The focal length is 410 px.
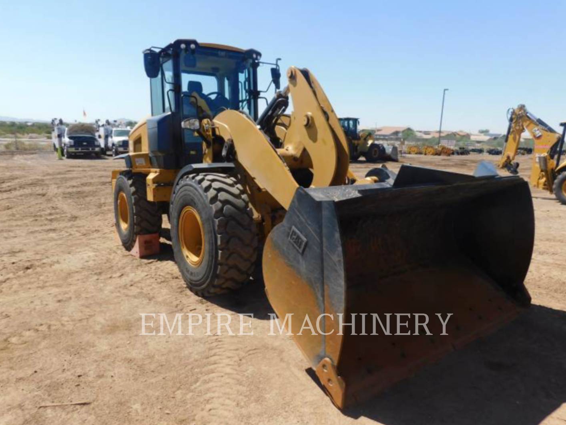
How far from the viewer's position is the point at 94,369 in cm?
289

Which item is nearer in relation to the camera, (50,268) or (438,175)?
(438,175)

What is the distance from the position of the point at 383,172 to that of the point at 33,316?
11.2 ft

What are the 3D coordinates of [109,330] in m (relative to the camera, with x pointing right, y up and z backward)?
(-1.46, -0.99, -3.46)

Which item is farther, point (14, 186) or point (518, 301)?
point (14, 186)

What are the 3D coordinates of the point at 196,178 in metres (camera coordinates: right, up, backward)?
(-0.82, 0.33, -3.88)

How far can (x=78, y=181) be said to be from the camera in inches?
532

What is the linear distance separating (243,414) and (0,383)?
1.66 m

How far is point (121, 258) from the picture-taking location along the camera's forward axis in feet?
17.9

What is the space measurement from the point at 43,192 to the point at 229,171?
919cm

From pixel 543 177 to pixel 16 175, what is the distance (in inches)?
671

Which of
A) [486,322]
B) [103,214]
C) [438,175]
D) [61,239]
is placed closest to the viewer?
[438,175]

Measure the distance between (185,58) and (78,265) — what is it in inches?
114

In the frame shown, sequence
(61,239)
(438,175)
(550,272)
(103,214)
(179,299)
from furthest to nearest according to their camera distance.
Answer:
(103,214), (61,239), (550,272), (179,299), (438,175)

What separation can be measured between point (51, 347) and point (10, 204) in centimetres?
772

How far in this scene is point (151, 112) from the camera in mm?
5709

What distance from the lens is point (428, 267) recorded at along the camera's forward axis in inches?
140

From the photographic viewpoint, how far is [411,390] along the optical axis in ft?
8.67

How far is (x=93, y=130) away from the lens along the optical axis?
94.2 feet

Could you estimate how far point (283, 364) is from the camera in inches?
116

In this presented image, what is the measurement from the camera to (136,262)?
5310mm

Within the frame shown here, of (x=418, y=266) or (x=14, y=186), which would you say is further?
(x=14, y=186)

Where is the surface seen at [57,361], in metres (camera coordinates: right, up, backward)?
(-1.64, -1.08, -2.99)
